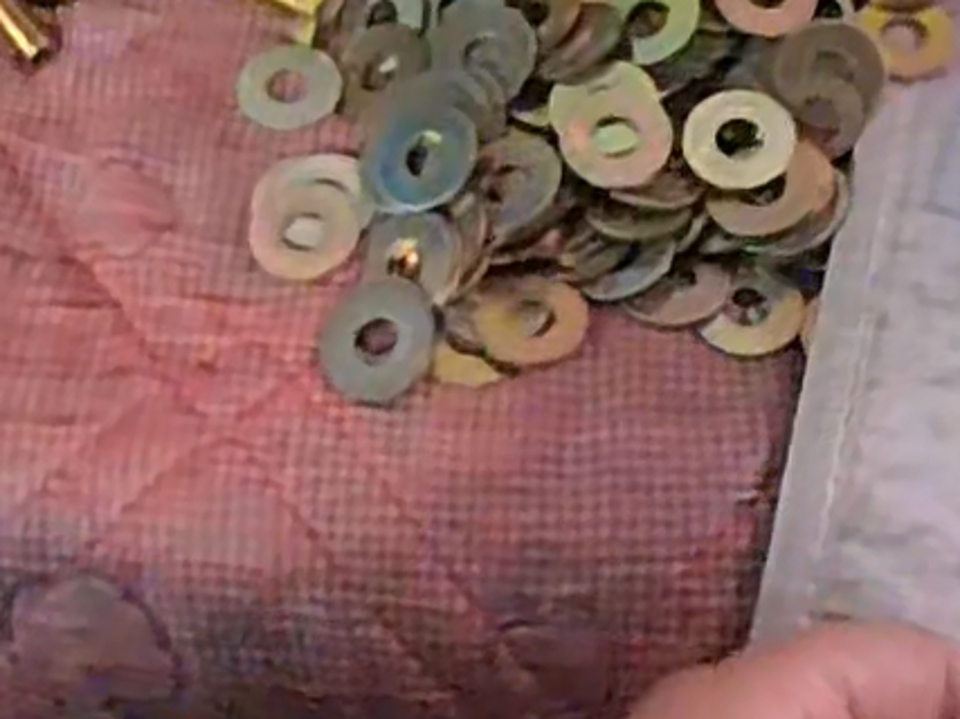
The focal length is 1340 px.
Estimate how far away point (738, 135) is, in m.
0.294
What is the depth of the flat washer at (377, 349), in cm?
28.4
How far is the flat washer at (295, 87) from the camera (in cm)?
32.0
